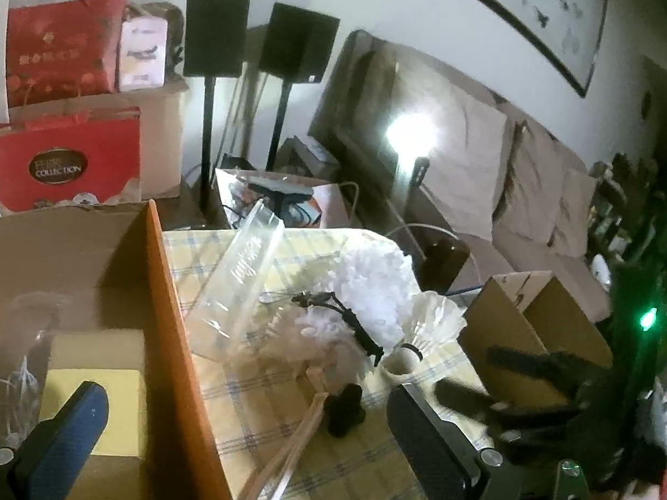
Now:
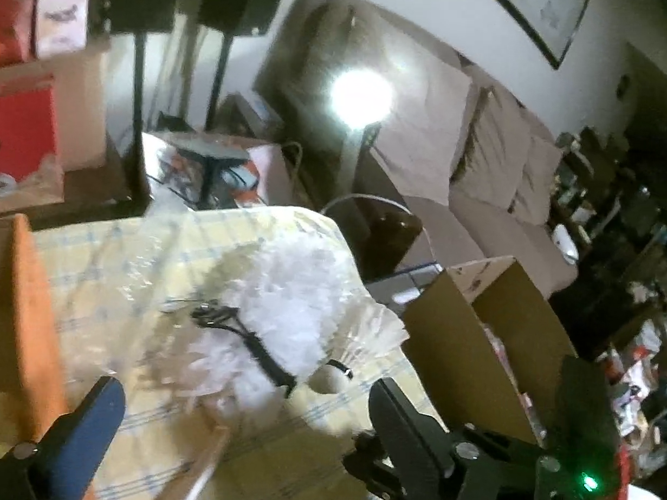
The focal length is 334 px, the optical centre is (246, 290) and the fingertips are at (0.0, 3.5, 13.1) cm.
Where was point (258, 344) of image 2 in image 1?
[354, 318]
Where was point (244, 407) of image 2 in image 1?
[341, 374]
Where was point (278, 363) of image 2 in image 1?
[369, 335]
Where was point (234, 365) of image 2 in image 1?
[336, 335]
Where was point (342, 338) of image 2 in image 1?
[412, 325]
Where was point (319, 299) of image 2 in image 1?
[394, 291]
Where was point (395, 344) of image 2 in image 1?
[456, 331]
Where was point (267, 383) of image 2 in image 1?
[360, 352]
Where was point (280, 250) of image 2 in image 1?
[359, 252]
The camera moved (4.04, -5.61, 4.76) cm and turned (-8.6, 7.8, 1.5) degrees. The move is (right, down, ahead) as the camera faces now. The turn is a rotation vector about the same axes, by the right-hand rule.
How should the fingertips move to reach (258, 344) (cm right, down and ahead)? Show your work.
In image 1: (354, 318)
Lens distortion: small
Corrected for the turn = (354, 318) rotated by (8.6, -7.8, -1.5) degrees = (306, 265)
Parallax in y = 265 − 344 = -79 px
Pixels from centre = 265 − 290 = -25 px
Depth = (focal length × move down − pixels from centre × move ahead) ÷ parallax = (334 × (-5.61) − (-25) × 4.76) ÷ (-79) = (-1873.74 − (-119)) ÷ (-79) = -1754.74 ÷ (-79) = 22.2 cm
Right of the camera = (x − centre x) × depth ÷ focal length = (258 − 246) × 22.2 ÷ 334 = 0.8 cm
Down from the camera = (y − centre y) × depth ÷ focal length = (344 − 290) × 22.2 ÷ 334 = 3.6 cm
Offset = (right, down, depth) − fingertips = (0.8, 3.6, 22.2) − (0.0, 3.5, 13.1) = (0.8, 0.1, 9.1) cm
Is that point where the fingertips would close? no
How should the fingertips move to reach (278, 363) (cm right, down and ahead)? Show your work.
In image 1: (369, 335)
Lens distortion: small
Corrected for the turn = (369, 335) rotated by (8.6, -7.8, -1.5) degrees = (319, 281)
Parallax in y = 281 − 363 = -82 px
Pixels from centre = 281 − 290 = -9 px
Depth = (focal length × move down − pixels from centre × move ahead) ÷ parallax = (334 × (-5.61) − (-9) × 4.76) ÷ (-82) = (-1873.74 − (-42.84)) ÷ (-82) = -1830.9 ÷ (-82) = 22.3 cm
Right of the camera = (x − centre x) × depth ÷ focal length = (278 − 246) × 22.3 ÷ 334 = 2.1 cm
Down from the camera = (y − centre y) × depth ÷ focal length = (363 − 290) × 22.3 ÷ 334 = 4.9 cm
Offset = (right, down, depth) − fingertips = (2.1, 4.9, 22.3) − (0.0, 3.5, 13.1) = (2.1, 1.4, 9.2) cm
Is that point where the fingertips would close? no
